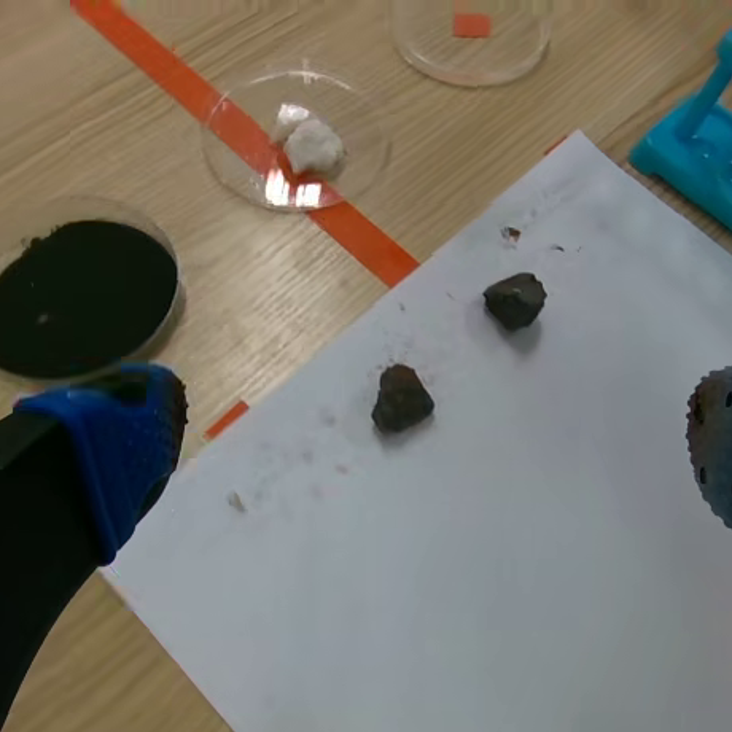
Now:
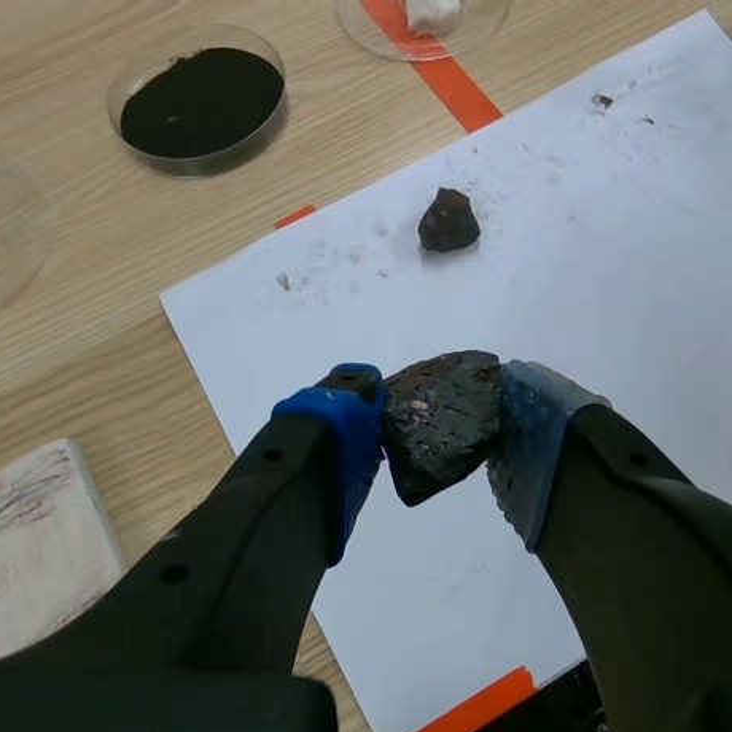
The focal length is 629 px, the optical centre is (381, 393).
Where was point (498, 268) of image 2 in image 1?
[462, 437]
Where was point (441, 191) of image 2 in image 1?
[389, 371]
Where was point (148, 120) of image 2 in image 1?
[13, 325]
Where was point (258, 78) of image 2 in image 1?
[142, 256]
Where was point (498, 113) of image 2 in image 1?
[413, 261]
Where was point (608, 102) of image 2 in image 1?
[516, 234]
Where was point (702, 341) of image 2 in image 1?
[670, 475]
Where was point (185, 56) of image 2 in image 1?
[40, 236]
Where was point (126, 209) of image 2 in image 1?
hidden
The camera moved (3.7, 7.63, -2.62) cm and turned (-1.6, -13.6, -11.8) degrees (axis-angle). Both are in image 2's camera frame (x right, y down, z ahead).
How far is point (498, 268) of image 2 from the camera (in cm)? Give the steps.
Match in image 1: (462, 437)
Lens distortion: small
Corrected for the turn = (462, 437) rotated by (1.6, 13.6, 11.8) degrees = (610, 454)
Shift in y = 454 - 268 = 186 px
Pixels from centre = 454 - 393 = 61 px
Depth = (focal length * move down - pixels from centre * move ahead) / shift = (629 * 7.63 - 61 * (-2.62)) / 186 = (4799.27 - (-159.82)) / 186 = 4959.09 / 186 = 26.7 cm
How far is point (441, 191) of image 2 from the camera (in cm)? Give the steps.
Match in image 1: (389, 371)
Lens distortion: small
Corrected for the turn = (389, 371) rotated by (1.6, 13.6, 11.8) degrees = (547, 370)
Shift in y = 370 - 191 = 179 px
Pixels from centre = 370 - 393 = -23 px
Depth = (focal length * move down - pixels from centre * move ahead) / shift = (629 * 7.63 - (-23) * (-2.62)) / 179 = (4799.27 - 60.26) / 179 = 4739.01 / 179 = 26.5 cm
